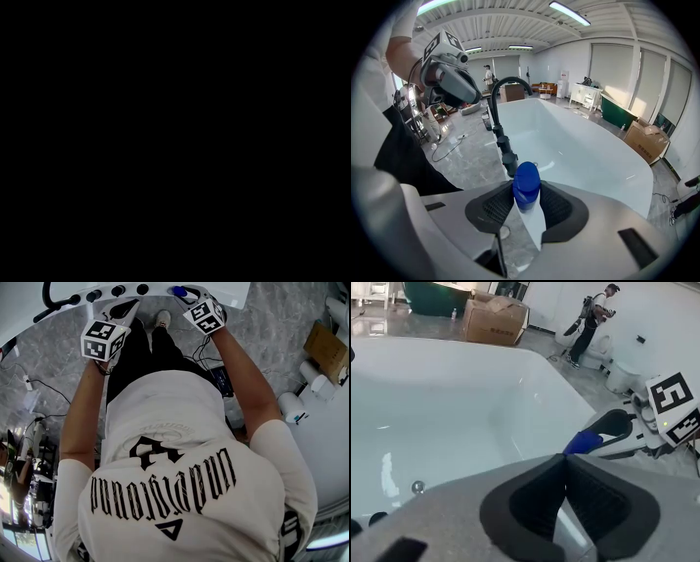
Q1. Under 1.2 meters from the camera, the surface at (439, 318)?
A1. no

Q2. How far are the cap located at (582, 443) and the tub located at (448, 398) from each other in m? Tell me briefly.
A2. Just about 0.81 meters.

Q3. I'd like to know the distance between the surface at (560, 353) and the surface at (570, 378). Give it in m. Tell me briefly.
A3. Estimated: 1.00 meters.

